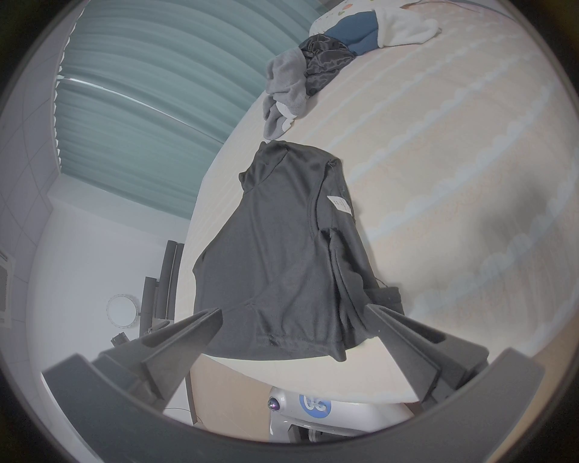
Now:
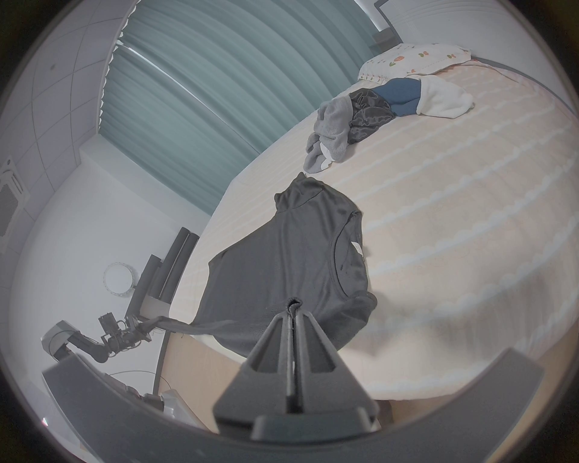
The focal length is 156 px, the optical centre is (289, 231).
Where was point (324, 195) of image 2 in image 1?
[291, 156]
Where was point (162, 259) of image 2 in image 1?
[157, 278]
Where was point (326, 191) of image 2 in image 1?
[292, 151]
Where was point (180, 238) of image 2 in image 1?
[169, 252]
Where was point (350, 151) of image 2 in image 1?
[312, 102]
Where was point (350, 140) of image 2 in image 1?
[309, 91]
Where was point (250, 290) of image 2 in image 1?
[232, 291]
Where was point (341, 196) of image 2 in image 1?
[310, 149]
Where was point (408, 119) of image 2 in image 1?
[371, 54]
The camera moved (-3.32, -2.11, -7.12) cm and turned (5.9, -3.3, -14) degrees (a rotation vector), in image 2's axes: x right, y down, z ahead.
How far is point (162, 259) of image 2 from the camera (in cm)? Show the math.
In image 1: (157, 278)
Lens distortion: too large to triangulate
Estimated depth ≈ 193.7 cm
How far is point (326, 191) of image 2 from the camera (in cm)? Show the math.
In image 1: (292, 151)
Lens distortion: too large to triangulate
Estimated depth ≈ 35.7 cm
